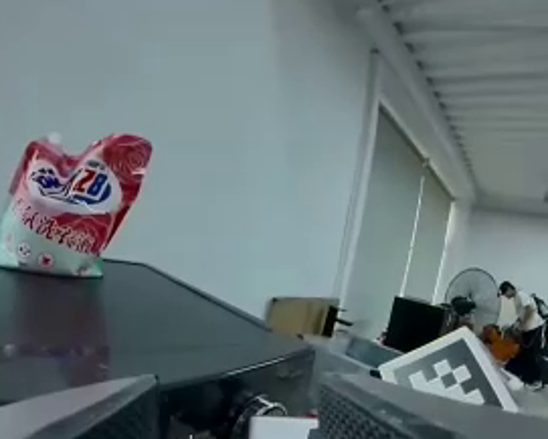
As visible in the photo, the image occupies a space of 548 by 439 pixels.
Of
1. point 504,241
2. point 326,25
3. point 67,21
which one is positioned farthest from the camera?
point 504,241

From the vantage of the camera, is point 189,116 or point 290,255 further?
point 290,255

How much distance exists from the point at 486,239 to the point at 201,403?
5.850 metres

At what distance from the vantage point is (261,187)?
1320mm

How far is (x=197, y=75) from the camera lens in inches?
40.25

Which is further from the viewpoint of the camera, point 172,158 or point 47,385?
point 172,158

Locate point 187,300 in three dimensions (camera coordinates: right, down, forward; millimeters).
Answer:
(-128, 120, 429)

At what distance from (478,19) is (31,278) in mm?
2575

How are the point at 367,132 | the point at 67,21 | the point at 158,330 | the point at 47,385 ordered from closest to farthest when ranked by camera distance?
the point at 47,385, the point at 158,330, the point at 67,21, the point at 367,132

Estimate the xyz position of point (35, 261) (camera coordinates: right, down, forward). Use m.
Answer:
(-0.317, 0.055, 0.333)

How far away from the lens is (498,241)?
4605mm

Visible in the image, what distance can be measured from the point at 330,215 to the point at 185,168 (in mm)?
989

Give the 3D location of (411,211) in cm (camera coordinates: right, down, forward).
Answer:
(154.0, -9.8, 331.6)

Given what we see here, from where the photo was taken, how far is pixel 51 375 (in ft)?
0.473

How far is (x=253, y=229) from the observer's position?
1.305m

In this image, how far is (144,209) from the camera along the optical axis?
3.057 ft

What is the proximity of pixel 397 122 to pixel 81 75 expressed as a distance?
2722 mm

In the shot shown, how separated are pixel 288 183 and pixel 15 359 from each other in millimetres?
1349

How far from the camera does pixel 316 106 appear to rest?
5.140 feet

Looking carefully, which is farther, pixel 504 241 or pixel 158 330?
pixel 504 241

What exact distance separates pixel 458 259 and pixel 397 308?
133.18 inches

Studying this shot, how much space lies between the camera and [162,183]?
97.2 cm

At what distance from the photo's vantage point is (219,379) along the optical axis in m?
0.213
